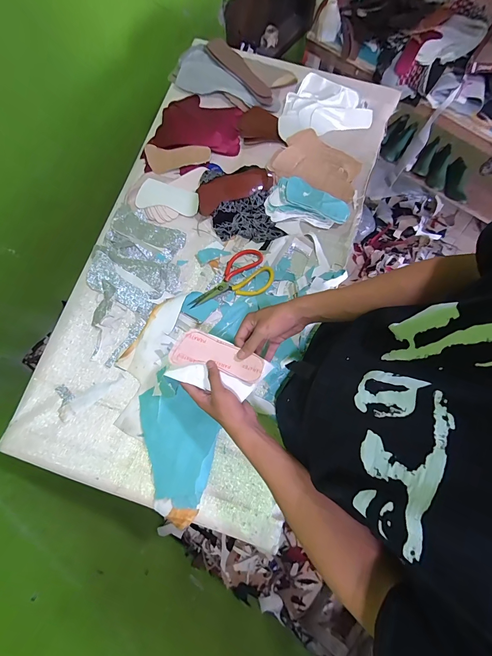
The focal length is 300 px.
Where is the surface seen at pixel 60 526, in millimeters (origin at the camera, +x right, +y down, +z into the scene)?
(-494, 530, 791)

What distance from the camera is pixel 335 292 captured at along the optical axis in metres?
0.461

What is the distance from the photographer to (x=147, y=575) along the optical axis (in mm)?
869

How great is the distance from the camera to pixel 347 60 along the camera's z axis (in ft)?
3.413

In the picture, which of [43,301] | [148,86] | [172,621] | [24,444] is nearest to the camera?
[24,444]

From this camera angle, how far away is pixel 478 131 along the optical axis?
96.8 cm

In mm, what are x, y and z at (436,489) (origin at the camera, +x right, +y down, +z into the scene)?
(141, 119, 220)

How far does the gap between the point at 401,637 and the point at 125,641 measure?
73.5 centimetres

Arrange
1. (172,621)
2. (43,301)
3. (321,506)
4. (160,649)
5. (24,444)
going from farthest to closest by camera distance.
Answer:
(43,301)
(172,621)
(160,649)
(24,444)
(321,506)

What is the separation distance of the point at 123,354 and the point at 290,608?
125.6 cm

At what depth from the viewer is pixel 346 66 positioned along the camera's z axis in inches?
41.27

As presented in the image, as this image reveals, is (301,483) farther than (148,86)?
No

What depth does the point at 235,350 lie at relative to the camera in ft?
1.707

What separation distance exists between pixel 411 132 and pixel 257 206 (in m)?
1.045

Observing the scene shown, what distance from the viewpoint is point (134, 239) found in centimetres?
72.6

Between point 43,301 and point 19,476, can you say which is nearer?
point 19,476

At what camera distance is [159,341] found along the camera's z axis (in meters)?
0.673

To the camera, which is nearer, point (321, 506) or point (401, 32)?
point (321, 506)

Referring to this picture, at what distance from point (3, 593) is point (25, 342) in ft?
3.566

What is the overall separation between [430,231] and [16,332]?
208.5cm

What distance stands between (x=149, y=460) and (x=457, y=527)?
54.5cm

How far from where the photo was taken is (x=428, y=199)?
5.244ft

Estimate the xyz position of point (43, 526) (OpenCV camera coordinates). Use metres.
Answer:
(-0.511, 0.500, 0.748)
